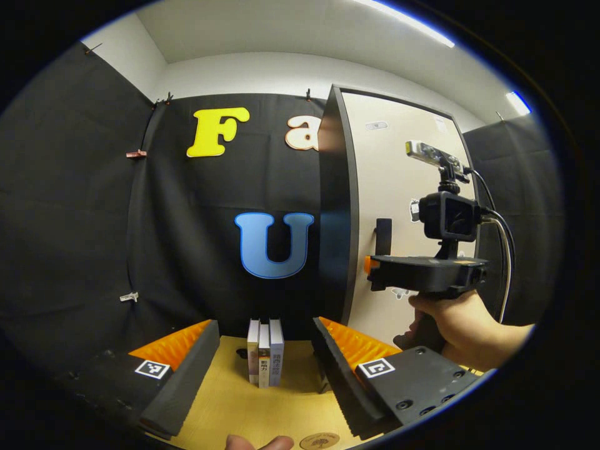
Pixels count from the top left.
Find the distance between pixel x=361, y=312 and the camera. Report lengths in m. Roughly 0.355 m.
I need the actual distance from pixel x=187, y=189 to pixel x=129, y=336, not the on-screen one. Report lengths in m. Roughly 0.798 m.
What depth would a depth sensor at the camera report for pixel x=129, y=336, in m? Roughly 0.480 m.
